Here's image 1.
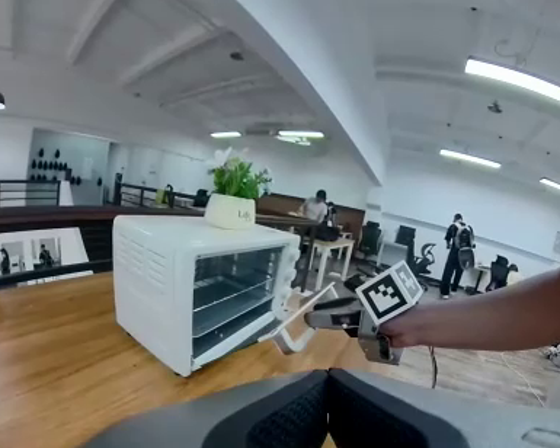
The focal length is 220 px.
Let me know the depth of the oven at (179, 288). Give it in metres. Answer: 0.34
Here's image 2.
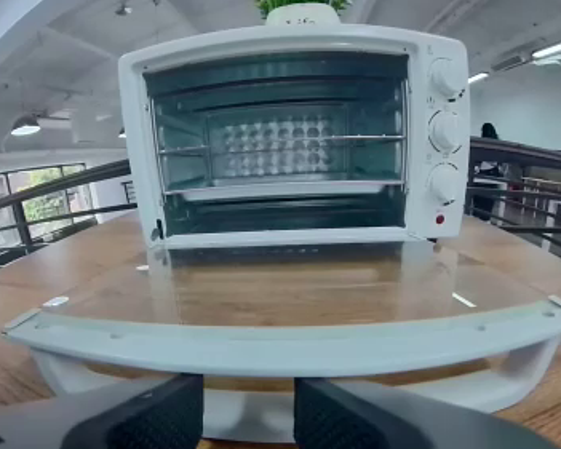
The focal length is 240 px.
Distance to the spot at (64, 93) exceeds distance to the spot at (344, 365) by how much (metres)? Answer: 3.67
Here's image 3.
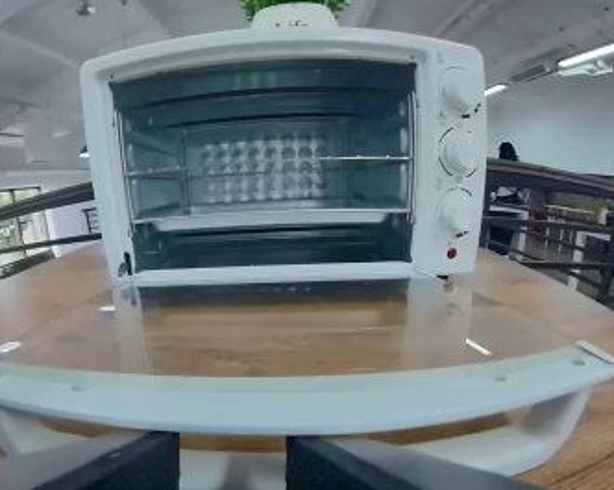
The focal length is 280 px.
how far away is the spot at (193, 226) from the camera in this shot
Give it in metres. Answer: 0.29
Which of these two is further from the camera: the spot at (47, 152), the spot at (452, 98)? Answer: spot at (47, 152)
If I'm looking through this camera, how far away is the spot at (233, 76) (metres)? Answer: 0.28
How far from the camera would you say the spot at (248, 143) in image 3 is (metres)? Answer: 0.49
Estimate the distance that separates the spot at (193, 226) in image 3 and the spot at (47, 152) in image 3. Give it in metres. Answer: 6.30
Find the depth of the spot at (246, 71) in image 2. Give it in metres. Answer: 0.29
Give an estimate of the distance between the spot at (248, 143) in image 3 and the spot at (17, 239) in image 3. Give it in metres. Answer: 6.23
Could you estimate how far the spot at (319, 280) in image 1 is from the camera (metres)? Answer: 2.87
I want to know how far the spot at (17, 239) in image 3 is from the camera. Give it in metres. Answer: 3.62
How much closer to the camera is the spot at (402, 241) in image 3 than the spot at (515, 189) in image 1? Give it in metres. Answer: 3.14
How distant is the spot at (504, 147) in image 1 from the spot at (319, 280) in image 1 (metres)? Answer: 4.84
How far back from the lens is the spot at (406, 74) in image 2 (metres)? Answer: 0.26
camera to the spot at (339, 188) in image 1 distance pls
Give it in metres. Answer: 5.52
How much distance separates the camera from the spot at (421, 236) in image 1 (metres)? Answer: 4.70
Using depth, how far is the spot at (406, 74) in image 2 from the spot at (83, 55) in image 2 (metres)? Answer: 5.37
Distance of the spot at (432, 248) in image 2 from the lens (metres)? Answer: 0.31
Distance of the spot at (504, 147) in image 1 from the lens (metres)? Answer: 3.13
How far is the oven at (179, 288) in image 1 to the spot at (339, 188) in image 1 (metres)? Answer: 5.54
